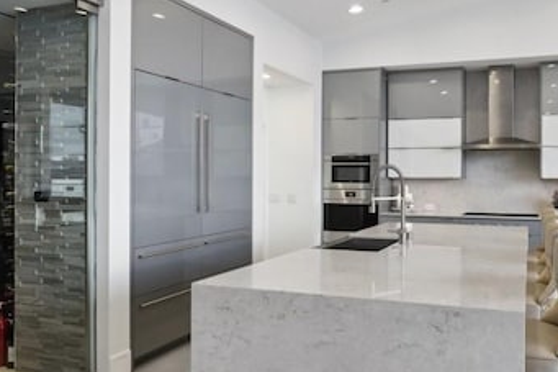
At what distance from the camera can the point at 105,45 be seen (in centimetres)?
312

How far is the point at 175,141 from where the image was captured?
3.58 meters

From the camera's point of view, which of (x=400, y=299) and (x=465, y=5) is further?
(x=465, y=5)

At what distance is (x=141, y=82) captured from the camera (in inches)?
131

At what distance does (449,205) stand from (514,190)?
780 mm

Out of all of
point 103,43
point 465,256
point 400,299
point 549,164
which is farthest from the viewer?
point 549,164

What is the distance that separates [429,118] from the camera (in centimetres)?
548

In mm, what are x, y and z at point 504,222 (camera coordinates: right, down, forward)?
(2442, 391, 4985)

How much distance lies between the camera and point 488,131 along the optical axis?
529 cm

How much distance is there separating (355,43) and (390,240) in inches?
133

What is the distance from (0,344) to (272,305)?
2274mm

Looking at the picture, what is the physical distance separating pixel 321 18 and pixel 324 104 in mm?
1093

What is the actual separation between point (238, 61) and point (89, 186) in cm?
171

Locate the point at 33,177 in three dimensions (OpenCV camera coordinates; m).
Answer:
(-1.38, -0.05, 3.11)

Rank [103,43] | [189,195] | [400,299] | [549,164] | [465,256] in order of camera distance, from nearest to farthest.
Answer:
[400,299] → [465,256] → [103,43] → [189,195] → [549,164]

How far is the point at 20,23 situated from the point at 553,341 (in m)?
3.17

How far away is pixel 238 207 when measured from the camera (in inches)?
168

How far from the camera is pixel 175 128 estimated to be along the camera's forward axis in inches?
141

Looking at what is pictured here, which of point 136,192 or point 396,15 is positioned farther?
point 396,15

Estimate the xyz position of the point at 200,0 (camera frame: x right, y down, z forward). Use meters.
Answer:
(-0.56, -1.39, 3.82)

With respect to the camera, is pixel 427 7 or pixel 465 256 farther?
pixel 427 7

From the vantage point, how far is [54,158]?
3136 millimetres

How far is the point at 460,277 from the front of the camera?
1.83m
